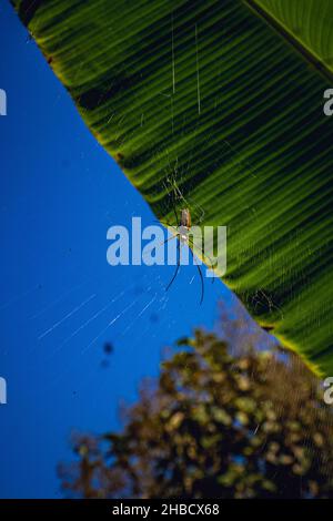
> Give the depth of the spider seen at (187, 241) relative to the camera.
Roughly 79.8 centimeters.
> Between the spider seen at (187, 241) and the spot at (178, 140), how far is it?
It comes to 11.9 centimeters.
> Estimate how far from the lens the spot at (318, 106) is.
Its depth is about 78.5 centimeters.
